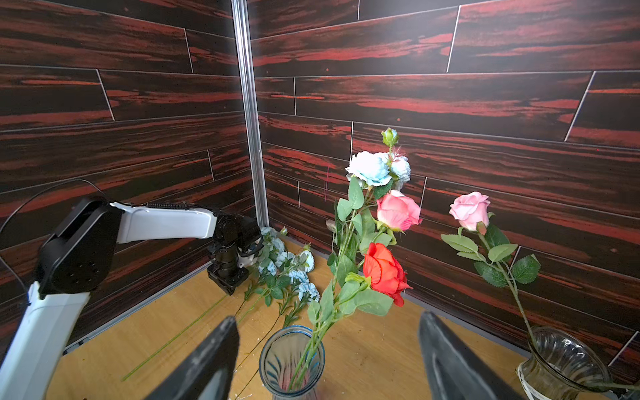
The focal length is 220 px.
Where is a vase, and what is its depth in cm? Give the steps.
Position in the image: (283, 349)
Opposite edges: (259, 362), (324, 362)
Size in the image = 324 - 259 = 65 px
Real size ≈ 10.4 cm
Distance = focal length * real size / size in the image = 220 * 10.4 / 65 = 35.2 cm
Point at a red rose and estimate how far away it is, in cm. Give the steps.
Position in the image: (385, 271)
Opposite edges: (371, 287), (399, 264)
Size in the image = sqrt((399 - 371)^2 + (287 - 264)^2) = 36 px
Real size ≈ 4.9 cm
Distance = focal length * real size / size in the image = 220 * 4.9 / 36 = 29.9 cm
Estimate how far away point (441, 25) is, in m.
0.468
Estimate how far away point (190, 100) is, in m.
0.732
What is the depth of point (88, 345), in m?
0.584
